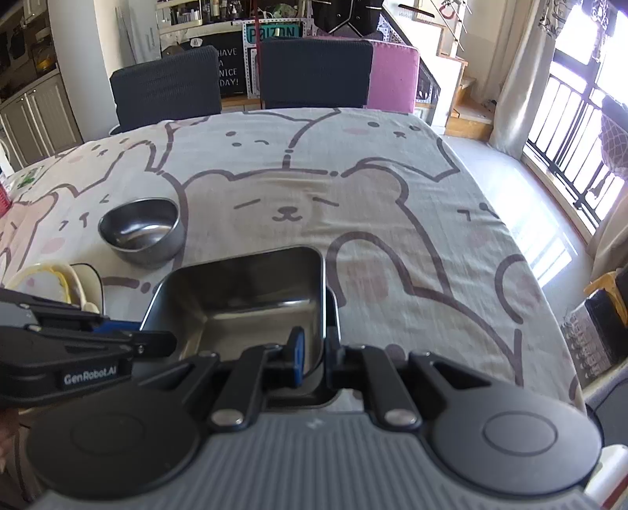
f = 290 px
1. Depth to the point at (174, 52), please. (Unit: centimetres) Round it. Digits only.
145
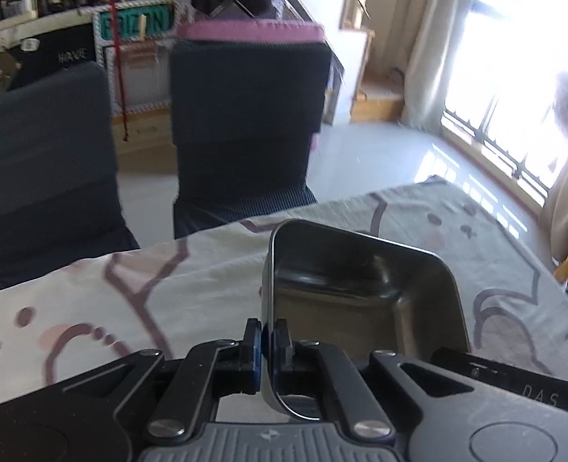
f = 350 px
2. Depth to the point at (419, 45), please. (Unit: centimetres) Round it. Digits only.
219
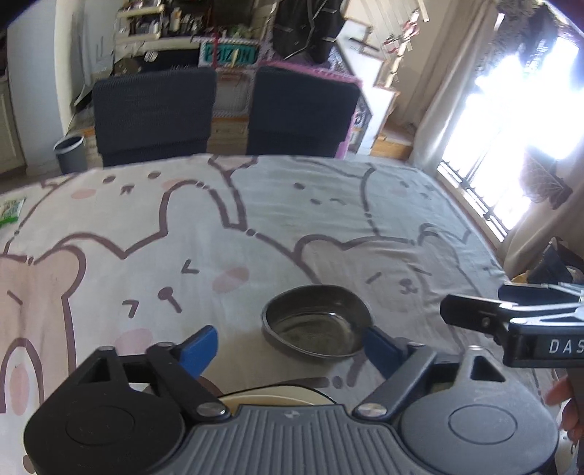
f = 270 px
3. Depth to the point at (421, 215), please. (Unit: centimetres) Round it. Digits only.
51
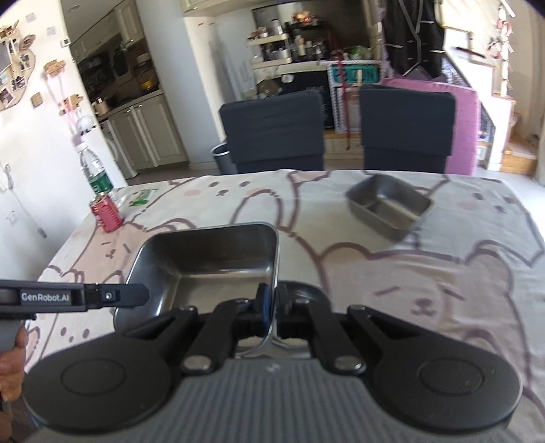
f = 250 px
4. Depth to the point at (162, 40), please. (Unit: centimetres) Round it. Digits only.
154
